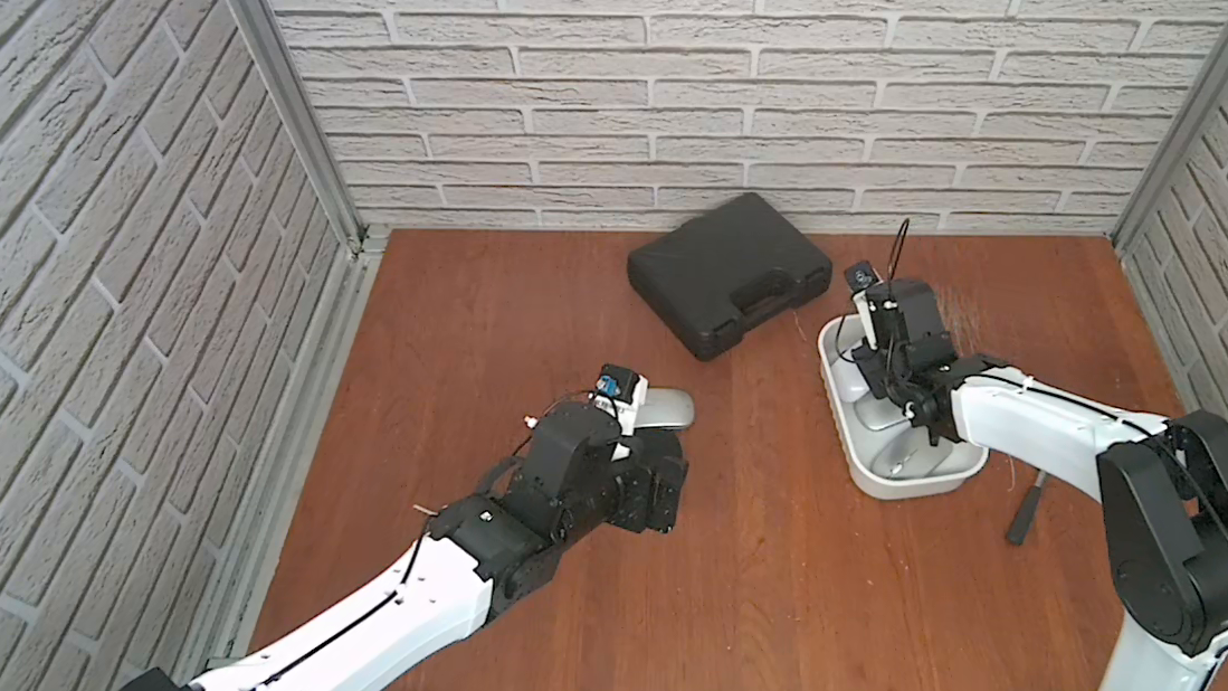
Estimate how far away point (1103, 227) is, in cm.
126.6
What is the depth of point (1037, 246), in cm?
122.6
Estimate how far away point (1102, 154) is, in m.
1.156
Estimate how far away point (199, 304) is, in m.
0.888
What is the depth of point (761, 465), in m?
0.990
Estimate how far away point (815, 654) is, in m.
0.850
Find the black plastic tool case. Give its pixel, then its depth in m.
(713, 277), 1.112 m
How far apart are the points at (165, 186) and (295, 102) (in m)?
0.272
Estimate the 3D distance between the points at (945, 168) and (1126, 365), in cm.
36.5
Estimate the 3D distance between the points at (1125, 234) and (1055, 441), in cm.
77.8
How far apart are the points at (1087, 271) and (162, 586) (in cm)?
123.7
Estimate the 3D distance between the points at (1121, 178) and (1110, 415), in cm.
74.9
